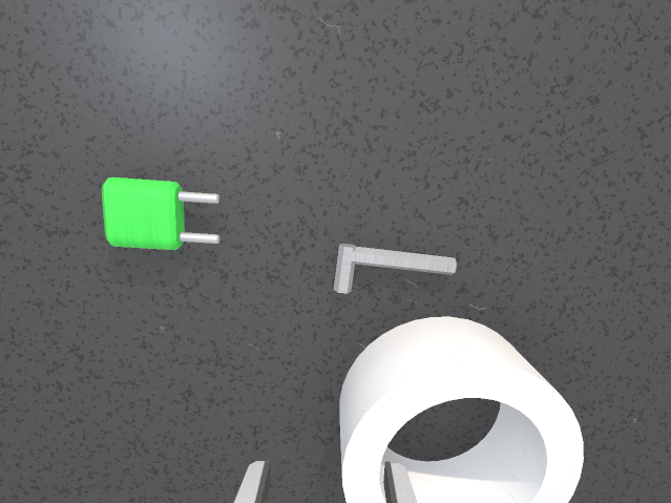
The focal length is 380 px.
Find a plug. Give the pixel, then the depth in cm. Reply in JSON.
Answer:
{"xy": [149, 213], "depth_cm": 17.3}

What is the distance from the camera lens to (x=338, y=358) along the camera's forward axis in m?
0.207

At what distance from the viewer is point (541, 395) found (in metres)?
0.160

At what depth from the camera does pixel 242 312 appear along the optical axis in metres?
0.200

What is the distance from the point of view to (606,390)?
0.214m

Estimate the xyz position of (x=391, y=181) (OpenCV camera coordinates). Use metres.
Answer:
(0.027, -0.034, 0.186)

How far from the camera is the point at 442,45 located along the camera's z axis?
0.172 m

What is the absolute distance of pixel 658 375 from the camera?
0.698 ft

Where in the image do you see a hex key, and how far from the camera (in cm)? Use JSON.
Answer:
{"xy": [385, 260], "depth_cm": 18.7}

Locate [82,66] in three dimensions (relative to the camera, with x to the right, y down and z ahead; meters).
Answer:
(-0.111, -0.081, 0.172)

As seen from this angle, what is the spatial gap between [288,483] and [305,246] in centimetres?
14.5

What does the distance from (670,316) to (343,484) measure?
7.72 inches

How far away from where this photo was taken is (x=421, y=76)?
0.574 feet

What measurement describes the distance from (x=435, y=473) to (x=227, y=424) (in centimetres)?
12.2

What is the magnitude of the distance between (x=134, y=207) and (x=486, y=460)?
223 millimetres

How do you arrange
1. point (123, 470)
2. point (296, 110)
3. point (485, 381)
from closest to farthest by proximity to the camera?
1. point (485, 381)
2. point (296, 110)
3. point (123, 470)

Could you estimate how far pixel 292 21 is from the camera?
0.556 feet

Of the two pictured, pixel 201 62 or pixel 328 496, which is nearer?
pixel 201 62

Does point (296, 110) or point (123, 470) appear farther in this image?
point (123, 470)
